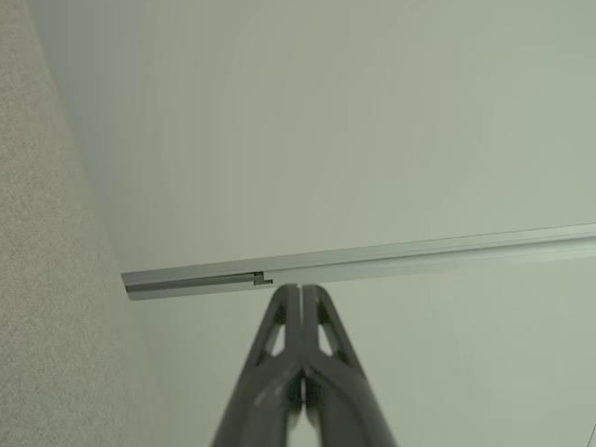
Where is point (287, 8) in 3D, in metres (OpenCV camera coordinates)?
(-0.010, -0.208, 0.433)

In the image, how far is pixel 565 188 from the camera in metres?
0.463

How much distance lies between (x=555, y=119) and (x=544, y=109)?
0.017 metres

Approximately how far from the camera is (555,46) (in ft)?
1.391

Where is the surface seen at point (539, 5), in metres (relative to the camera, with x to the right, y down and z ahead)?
(0.230, -0.207, 0.415)

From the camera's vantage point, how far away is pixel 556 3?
41.5 centimetres

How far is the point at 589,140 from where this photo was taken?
0.450 meters

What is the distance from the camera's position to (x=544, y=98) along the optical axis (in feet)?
1.411

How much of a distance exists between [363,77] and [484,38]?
0.123 m

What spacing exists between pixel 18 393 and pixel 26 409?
1.1 centimetres

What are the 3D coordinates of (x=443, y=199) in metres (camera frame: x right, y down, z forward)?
(0.156, -0.025, 0.474)

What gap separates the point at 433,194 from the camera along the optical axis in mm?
479

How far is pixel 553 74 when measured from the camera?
1.412 feet

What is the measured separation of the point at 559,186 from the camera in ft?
1.510

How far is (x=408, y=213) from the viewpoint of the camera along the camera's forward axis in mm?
496
